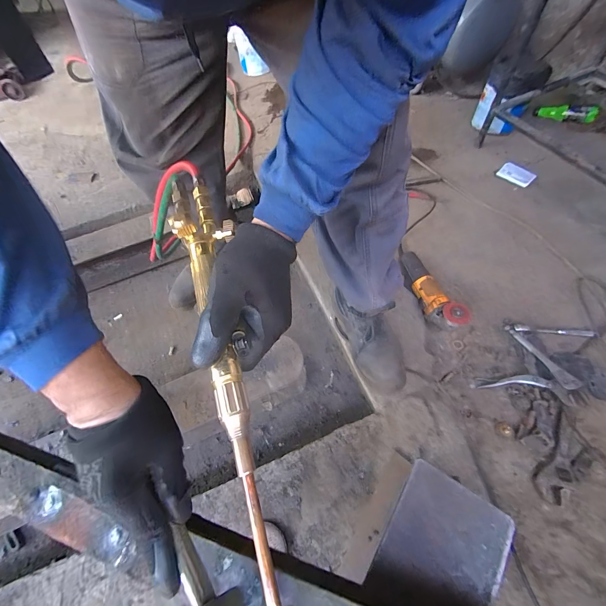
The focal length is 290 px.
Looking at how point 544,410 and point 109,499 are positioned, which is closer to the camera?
point 109,499

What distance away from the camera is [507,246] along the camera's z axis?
0.92 metres

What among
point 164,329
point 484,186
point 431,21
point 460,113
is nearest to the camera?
point 431,21

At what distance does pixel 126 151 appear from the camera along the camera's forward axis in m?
0.57

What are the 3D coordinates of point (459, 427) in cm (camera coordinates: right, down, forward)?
(34.3, 27.3, 64.6)

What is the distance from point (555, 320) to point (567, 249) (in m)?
0.26

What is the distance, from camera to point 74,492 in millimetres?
348

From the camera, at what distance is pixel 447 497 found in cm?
37.0

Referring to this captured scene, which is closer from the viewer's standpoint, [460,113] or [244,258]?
[244,258]

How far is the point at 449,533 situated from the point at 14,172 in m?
0.57

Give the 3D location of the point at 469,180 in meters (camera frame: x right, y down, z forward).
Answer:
(0.609, -0.446, 1.077)

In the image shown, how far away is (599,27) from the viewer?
3.295 ft

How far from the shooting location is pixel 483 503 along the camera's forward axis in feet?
1.21

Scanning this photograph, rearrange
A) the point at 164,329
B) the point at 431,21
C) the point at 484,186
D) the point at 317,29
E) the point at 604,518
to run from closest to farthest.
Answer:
1. the point at 431,21
2. the point at 317,29
3. the point at 604,518
4. the point at 164,329
5. the point at 484,186

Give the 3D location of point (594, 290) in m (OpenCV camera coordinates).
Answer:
(0.790, -0.034, 0.797)

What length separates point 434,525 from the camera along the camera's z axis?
0.36 m

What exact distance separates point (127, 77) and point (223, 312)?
48.4cm

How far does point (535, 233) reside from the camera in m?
0.90

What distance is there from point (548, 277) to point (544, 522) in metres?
0.61

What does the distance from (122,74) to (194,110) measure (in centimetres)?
11.1

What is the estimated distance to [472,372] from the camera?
70.9 cm

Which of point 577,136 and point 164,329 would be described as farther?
point 577,136

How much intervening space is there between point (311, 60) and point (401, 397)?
63.3 centimetres
